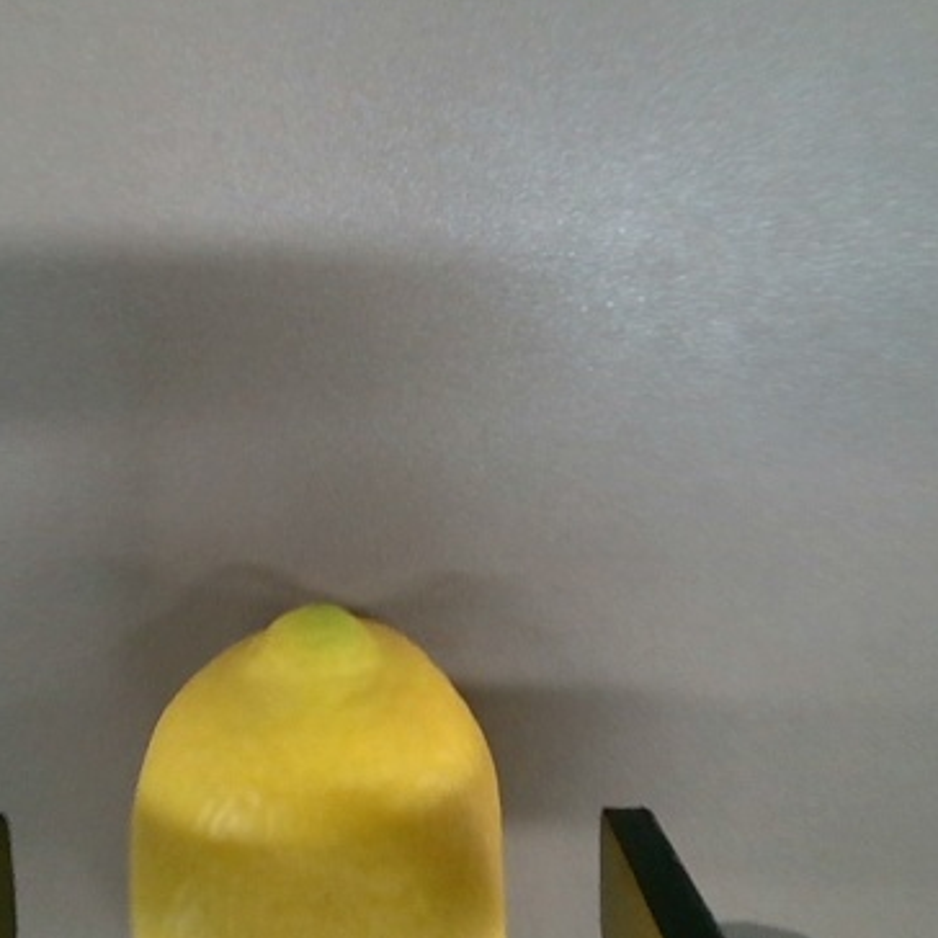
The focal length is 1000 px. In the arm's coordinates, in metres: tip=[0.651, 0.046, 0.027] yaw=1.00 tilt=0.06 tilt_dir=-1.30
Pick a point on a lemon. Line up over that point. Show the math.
Lemon: pixel (320, 849)
Spot straight below the gripper: (306, 828)
Error right in the picture ~ 0.005 m
Error up in the picture ~ 0.010 m (as if seen from straight overhead; perspective puts the point's pixel below the landing spot)
Picture right, in the arm's axes = (cos(yaw), sin(yaw)) = (cos(1.00), sin(1.00)) = (0.540, 0.841)
Picture up, in the arm's axes = (-sin(yaw), cos(yaw)) = (-0.841, 0.540)
Move = error right * picture right + error up * picture up = 0.005 * (0.540, 0.841) + 0.010 * (-0.841, 0.540) = (-0.006, 0.010) m
Target = tip + move = (0.651, 0.046) + (-0.006, 0.010) = (0.645, 0.056) m
Length of the move = sqrt((-0.006)**2 + 0.010**2) = 0.012 m
Lined up before the move (within 0.02 m)? 0.012 < 0.02, so yes
